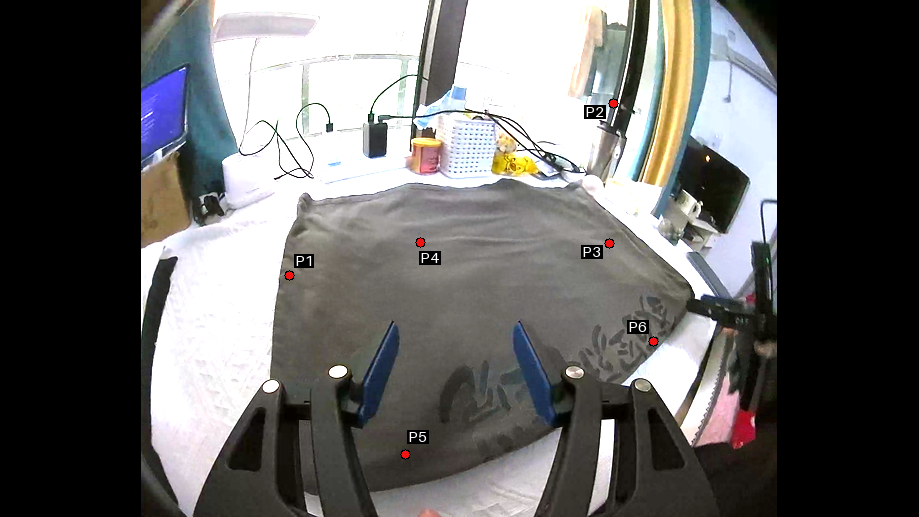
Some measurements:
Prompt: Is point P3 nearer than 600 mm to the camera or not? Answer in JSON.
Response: {"value": true}

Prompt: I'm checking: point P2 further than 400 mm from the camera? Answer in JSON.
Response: {"value": true}

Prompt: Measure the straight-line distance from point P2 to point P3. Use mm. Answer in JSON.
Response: {"value_mm": 884}

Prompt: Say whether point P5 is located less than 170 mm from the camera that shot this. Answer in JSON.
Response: {"value": true}

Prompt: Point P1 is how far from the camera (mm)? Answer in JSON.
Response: {"value_mm": 202}

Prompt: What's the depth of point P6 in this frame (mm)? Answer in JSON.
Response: {"value_mm": 195}

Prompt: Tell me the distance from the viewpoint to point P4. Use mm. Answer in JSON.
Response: {"value_mm": 266}

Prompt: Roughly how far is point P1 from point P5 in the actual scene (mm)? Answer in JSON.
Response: {"value_mm": 192}

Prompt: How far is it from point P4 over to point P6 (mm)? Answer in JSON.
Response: {"value_mm": 288}

